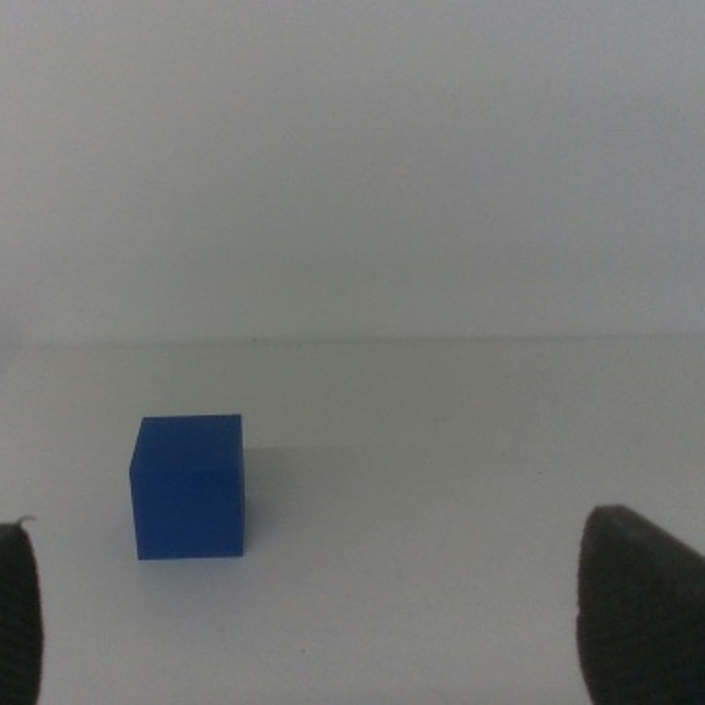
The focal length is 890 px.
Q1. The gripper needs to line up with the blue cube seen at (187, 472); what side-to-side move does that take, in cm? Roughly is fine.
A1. From here, 5 centimeters left.

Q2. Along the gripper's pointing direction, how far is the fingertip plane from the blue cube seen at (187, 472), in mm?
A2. 256 millimeters along the approach axis.

